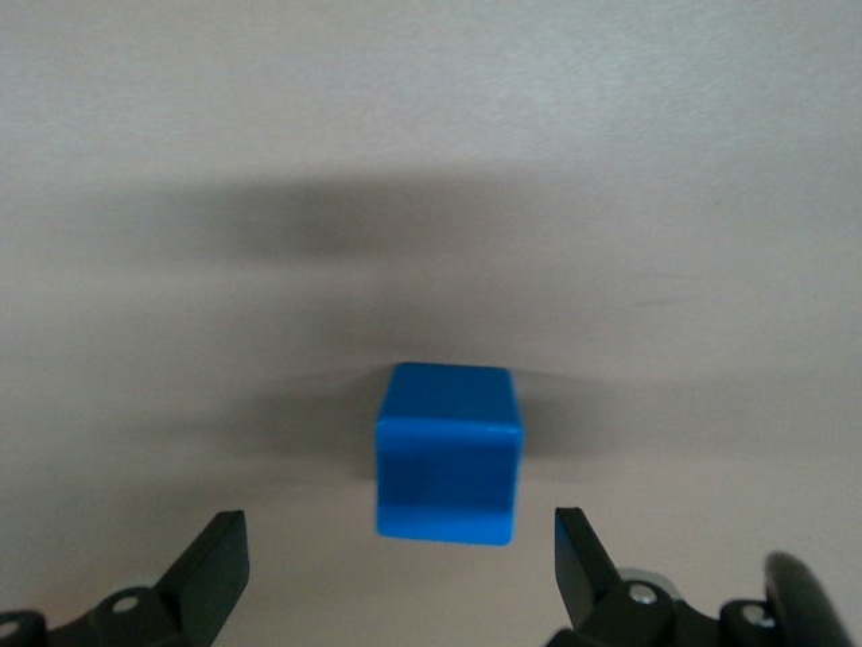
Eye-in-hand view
the blue block at (450, 434) physical width	4.8 centimetres
distance from camera to the blue block at (450, 434)	17.5 centimetres
